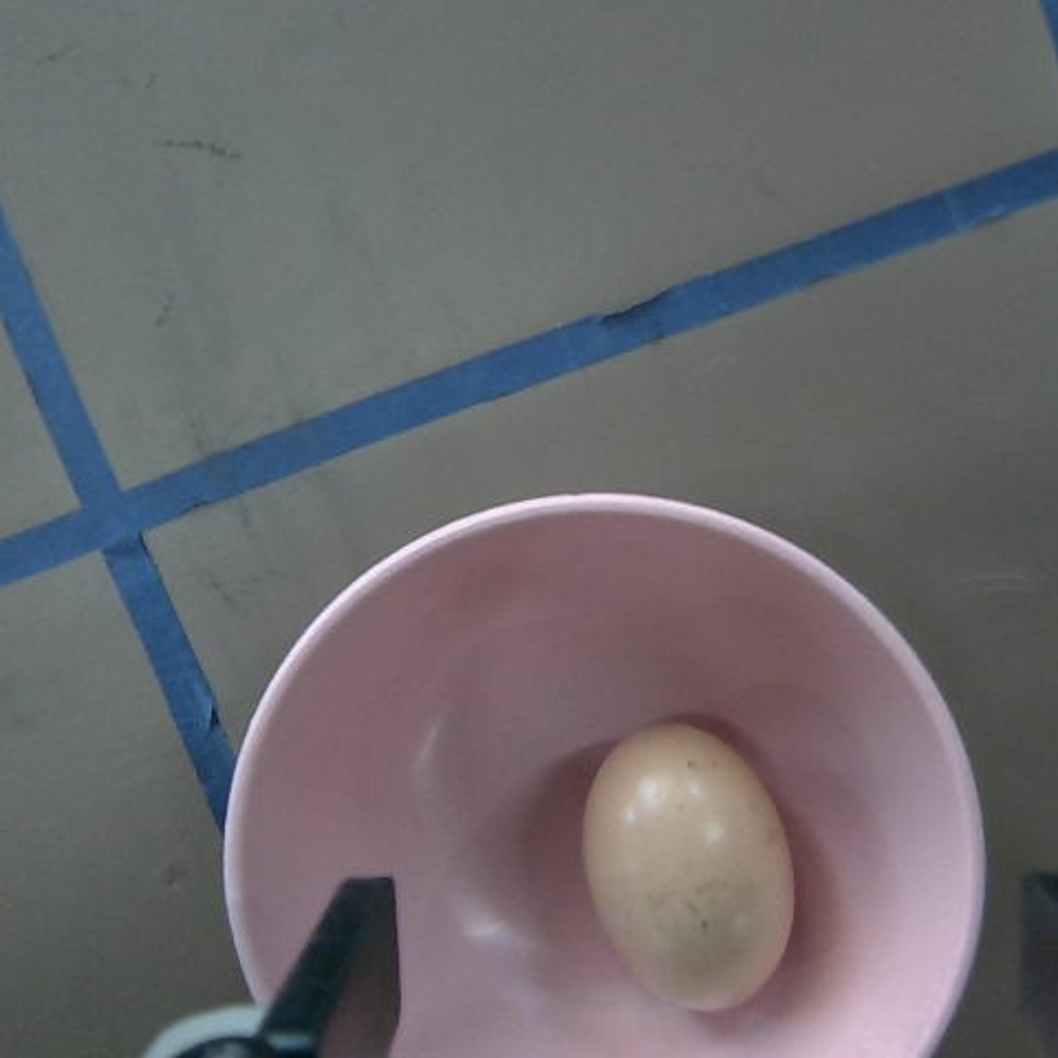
The camera sees the egg at a depth of 7.8 inches.
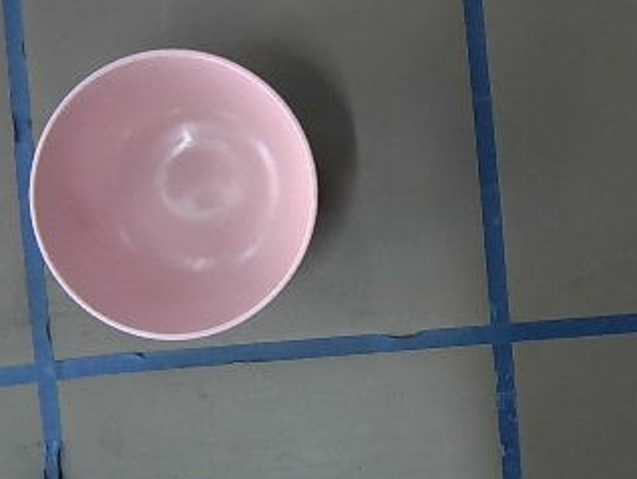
The camera sees the pink bowl at a depth of 18.9 inches.
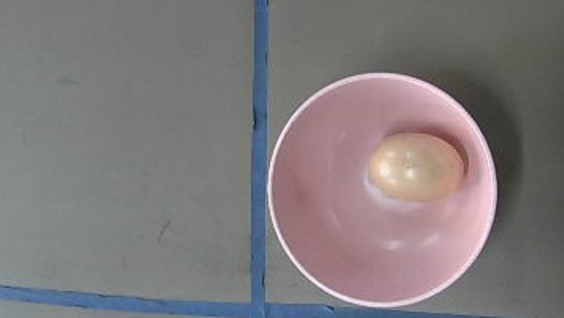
The camera sees the pink bowl at a depth of 18.6 inches.
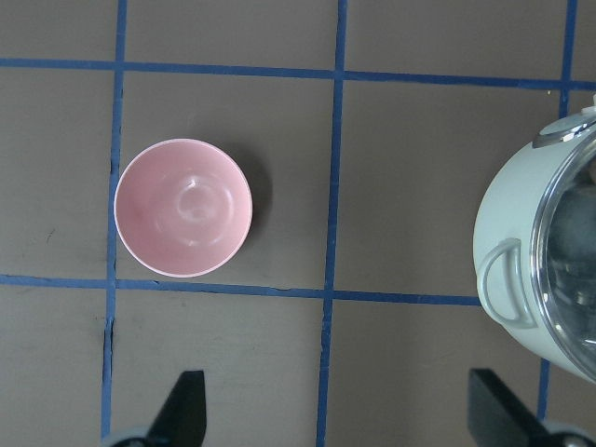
The camera sees the pink bowl at a depth of 18.4 inches.
